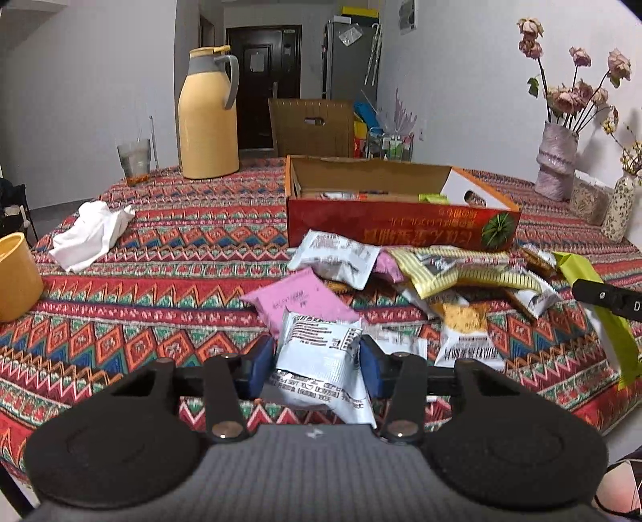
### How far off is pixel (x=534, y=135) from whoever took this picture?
87.4 cm

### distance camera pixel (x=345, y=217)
33.3 cm

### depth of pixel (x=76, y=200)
249.4 cm

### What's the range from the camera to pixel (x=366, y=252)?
30.0 cm

